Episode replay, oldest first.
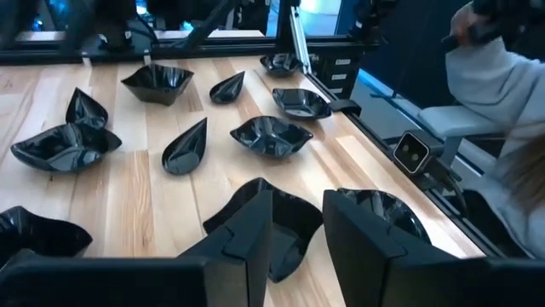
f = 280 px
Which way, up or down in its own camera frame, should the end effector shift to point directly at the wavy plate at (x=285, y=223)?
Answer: down
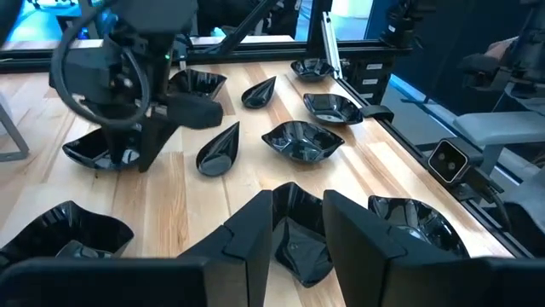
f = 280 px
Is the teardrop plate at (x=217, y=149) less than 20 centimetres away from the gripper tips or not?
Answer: no
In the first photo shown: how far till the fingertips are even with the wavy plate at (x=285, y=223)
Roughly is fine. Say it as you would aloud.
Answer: fourteen centimetres
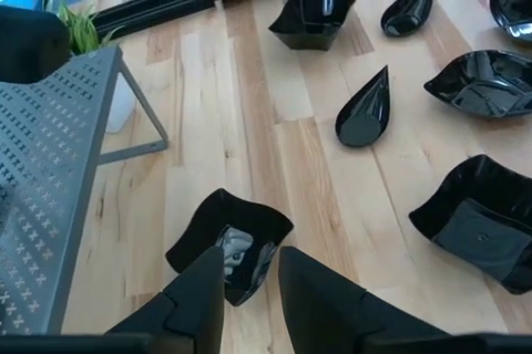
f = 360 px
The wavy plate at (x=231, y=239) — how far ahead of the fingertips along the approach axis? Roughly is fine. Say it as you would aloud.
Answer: twenty-one centimetres
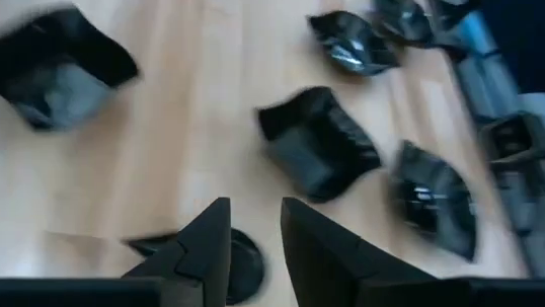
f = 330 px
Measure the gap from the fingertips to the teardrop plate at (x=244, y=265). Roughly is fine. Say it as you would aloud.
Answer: thirteen centimetres
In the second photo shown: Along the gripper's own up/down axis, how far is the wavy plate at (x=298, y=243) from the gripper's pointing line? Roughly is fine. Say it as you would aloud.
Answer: down: twelve centimetres
